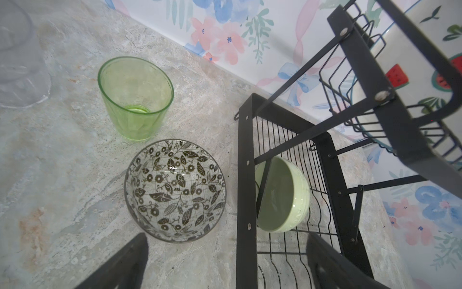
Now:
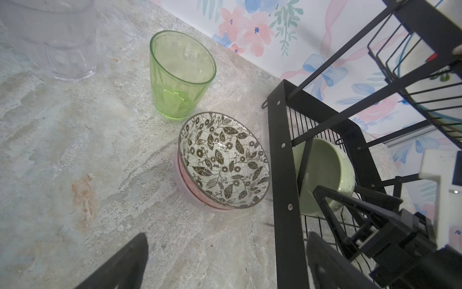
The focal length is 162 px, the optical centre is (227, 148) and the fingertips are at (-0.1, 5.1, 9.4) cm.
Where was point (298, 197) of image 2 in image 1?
[256, 218]
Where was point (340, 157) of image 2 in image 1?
[294, 175]
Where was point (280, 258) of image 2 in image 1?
[238, 276]
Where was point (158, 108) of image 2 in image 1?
[119, 131]
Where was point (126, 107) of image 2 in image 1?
[83, 131]
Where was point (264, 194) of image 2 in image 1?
[216, 221]
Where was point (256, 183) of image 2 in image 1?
[212, 208]
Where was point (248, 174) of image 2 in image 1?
[208, 197]
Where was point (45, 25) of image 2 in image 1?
out of view
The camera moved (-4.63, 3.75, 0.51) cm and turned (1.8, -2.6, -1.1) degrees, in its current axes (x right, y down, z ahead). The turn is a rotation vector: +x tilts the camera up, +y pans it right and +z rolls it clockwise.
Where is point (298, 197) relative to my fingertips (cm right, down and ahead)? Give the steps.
Match in image 1: (256, 218)
Lens distortion: small
With the camera's turn undone = (256, 218) rotated by (-1.8, 2.6, 1.1) degrees = (263, 225)
Parallax in x = 263 - 298 = -35 px
Pixels from centre = 263 - 227 = 36 px
Depth = (focal length × move right - pixels from centre × move ahead) / parallax = (162 × (-4.63) - 36 × 0.51) / (-35) = (-750.06 - 18.36) / (-35) = -768.42 / (-35) = 22.0 cm
Right of the camera ≈ 9.6 cm
Down from the camera ≈ 6.2 cm
Offset = (right, down, depth) - fingertips = (9.6, 6.2, 22.0) - (-0.1, 5.1, 9.4) = (9.7, 1.1, 12.6) cm
Between the fingers? no
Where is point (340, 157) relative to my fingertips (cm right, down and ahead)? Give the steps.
Match in image 1: (294, 175)
Lens distortion: small
With the camera's turn undone = (294, 175) rotated by (-1.8, 2.6, 1.1) degrees = (303, 182)
Parallax in x = 303 - 340 = -37 px
Pixels from centre = 303 - 227 = 76 px
Depth = (focal length × move right - pixels from centre × move ahead) / parallax = (162 × (-4.63) - 76 × 0.51) / (-37) = (-750.06 - 38.76) / (-37) = -788.82 / (-37) = 21.3 cm
Right of the camera ≈ 15.0 cm
Down from the camera ≈ 1.1 cm
Offset = (right, down, depth) - fingertips = (15.0, 1.1, 21.3) - (-0.1, 5.1, 9.4) = (15.1, -4.0, 11.9) cm
Between the fingers? no
